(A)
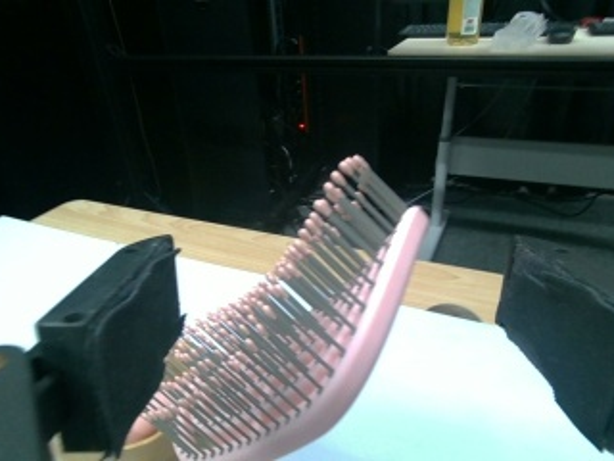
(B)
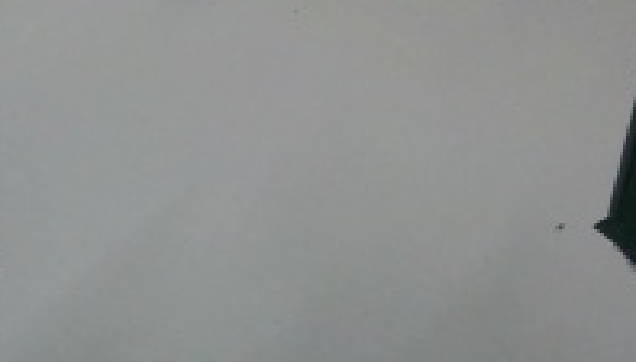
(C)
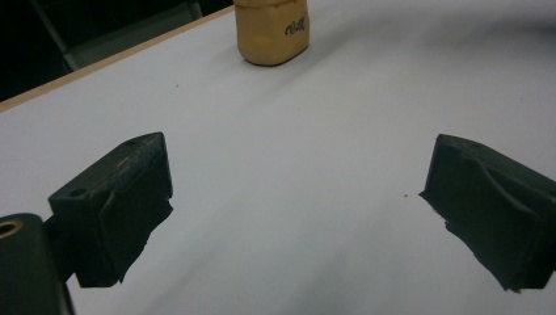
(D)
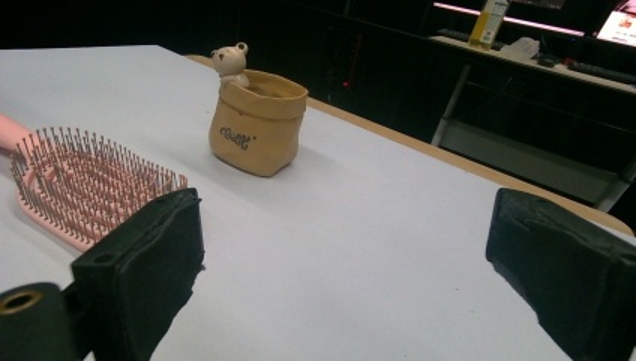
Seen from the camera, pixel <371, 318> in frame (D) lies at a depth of twenty centimetres.
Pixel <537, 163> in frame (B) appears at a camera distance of nineteen centimetres.
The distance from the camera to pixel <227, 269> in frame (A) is forty centimetres.
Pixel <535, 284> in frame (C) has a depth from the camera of six centimetres.
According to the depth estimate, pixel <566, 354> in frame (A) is eight centimetres from the camera.
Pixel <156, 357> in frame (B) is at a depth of fifteen centimetres.
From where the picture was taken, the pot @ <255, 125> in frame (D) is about twenty-eight centimetres away.
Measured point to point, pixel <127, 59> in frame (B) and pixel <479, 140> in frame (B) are twelve centimetres apart.
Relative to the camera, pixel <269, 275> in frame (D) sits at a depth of twenty-one centimetres.
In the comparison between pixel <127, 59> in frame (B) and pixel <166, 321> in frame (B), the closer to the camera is pixel <166, 321> in frame (B).
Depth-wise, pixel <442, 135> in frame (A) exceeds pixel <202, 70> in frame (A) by forty-one centimetres.
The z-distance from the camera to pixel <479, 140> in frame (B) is nineteen centimetres.
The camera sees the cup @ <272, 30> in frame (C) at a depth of twenty-eight centimetres.
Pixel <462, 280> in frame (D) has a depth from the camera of twenty-four centimetres.
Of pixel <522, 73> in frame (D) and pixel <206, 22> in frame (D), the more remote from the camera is pixel <206, 22> in frame (D).
